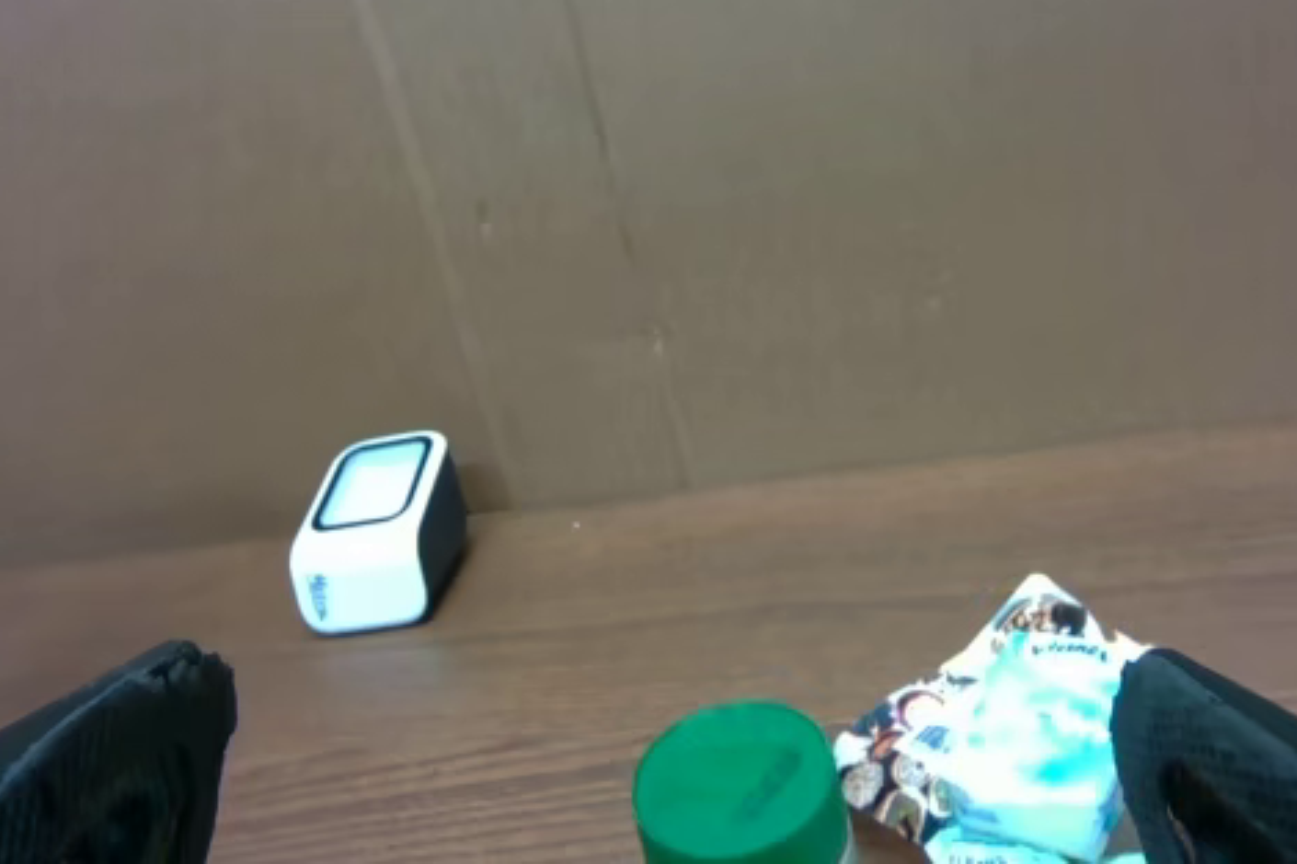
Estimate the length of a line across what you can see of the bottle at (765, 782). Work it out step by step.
Real span ≈ 6.3 cm
Edges: (636, 782), (837, 782)
Span in pixels = 837 - 636 = 201 px
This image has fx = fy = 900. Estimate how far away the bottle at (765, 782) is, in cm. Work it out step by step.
Distance from the camera = focal length · real span / span in pixels = 900 · 6.3 / 201 = 28.2 cm
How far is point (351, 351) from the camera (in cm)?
69.5
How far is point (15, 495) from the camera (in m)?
0.830
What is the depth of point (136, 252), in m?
0.704
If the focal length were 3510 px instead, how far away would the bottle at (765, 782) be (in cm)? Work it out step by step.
Distance from the camera = focal length · real span / span in pixels = 3510 · 6.3 / 201 = 110.0 cm
